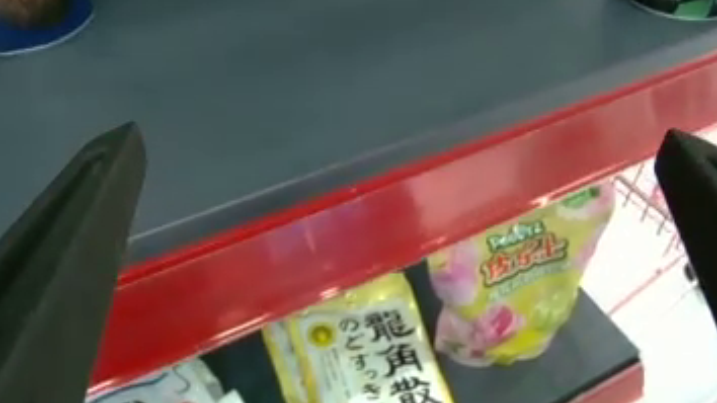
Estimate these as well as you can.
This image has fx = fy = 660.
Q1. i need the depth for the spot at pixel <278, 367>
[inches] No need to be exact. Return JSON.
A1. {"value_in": 25}

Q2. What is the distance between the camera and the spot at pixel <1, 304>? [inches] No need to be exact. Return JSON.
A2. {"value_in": 3}

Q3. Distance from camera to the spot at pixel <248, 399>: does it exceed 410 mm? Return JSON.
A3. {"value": true}

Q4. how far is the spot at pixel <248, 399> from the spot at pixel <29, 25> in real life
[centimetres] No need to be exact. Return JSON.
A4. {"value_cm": 42}

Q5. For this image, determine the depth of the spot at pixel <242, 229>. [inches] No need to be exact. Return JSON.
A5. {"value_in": 9}

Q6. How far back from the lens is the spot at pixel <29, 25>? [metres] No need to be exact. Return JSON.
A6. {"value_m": 0.30}

